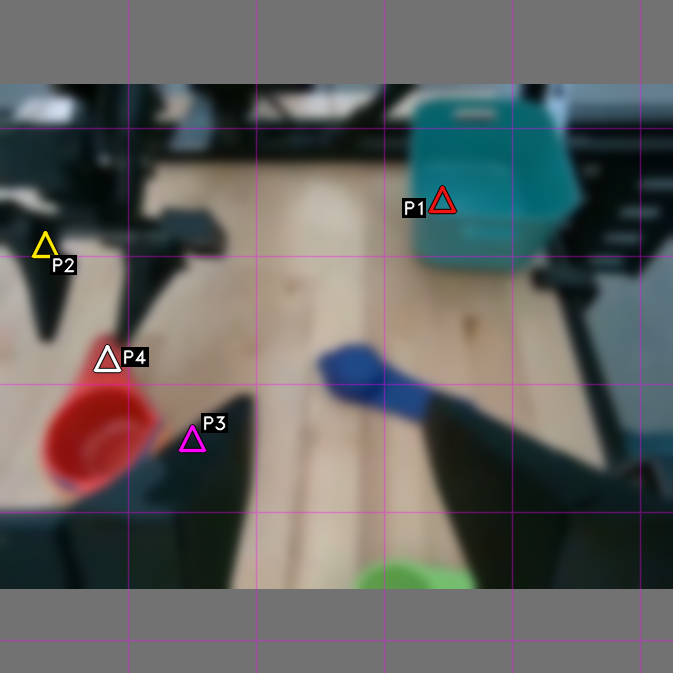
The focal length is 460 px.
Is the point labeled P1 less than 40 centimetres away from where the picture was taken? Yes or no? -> no
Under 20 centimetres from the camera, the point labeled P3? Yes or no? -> yes
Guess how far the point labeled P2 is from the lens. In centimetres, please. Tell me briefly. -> Maybe 30.9 centimetres.
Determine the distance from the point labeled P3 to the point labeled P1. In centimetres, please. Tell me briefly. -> I get 50.9 centimetres.
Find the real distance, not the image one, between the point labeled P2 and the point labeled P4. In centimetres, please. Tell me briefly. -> Estimated: 9.5 centimetres.
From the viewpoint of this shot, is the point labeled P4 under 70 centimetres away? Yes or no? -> yes
